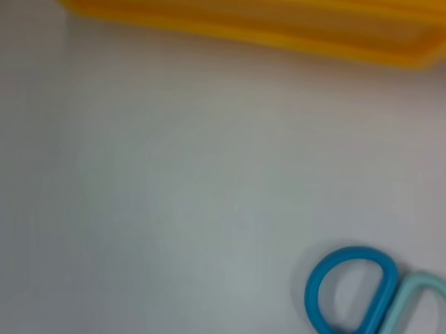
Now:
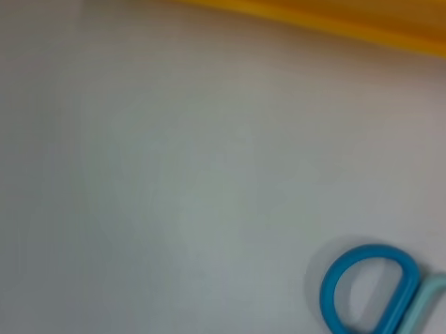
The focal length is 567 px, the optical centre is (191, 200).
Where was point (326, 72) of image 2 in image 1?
[302, 84]
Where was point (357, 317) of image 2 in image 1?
[342, 316]
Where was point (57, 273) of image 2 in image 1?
[55, 285]
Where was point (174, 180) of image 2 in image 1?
[162, 192]
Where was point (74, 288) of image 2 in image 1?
[71, 298]
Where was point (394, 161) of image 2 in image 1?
[371, 166]
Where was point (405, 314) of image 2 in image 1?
[387, 312]
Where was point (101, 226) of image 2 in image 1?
[95, 238]
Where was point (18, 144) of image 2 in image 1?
[14, 163]
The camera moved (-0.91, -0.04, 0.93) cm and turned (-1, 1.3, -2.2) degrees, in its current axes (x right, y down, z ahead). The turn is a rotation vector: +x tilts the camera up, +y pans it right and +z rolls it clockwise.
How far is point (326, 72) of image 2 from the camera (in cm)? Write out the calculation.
Same point in image 1: (302, 84)
Lens distortion: small
With the camera's turn undone = (302, 84) rotated by (1, -1.3, 2.2) degrees = (294, 78)
Shift in x = 294 − 326 = -32 px
Pixels from centre = 294 − 191 = 103 px
Depth = (focal length × move right − pixels from centre × move ahead) / shift = (567 × (-0.91) − 103 × 0.93) / (-32) = (-515.97 − 95.79) / (-32) = -611.76 / (-32) = 19.1 cm
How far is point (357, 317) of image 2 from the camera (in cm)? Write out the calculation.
Same point in image 1: (342, 316)
Lens distortion: small
With the camera's turn undone = (342, 316) rotated by (1, -1.3, 2.2) degrees = (323, 311)
Shift in x = 323 − 357 = -34 px
Pixels from centre = 323 − 191 = 132 px
Depth = (focal length × move right − pixels from centre × move ahead) / shift = (567 × (-0.91) − 132 × 0.93) / (-34) = (-515.97 − 122.76) / (-34) = -638.73 / (-34) = 18.8 cm
